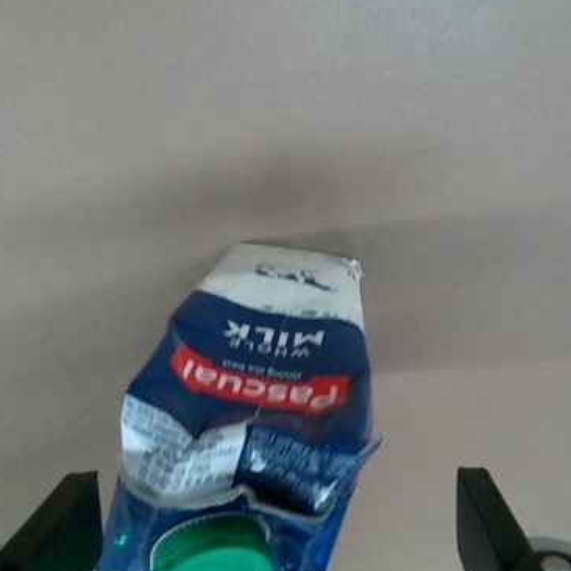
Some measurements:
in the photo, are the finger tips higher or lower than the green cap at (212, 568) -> Higher
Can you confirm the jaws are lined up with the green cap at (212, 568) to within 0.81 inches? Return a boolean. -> False
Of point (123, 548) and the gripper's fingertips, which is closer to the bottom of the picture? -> Point (123, 548)
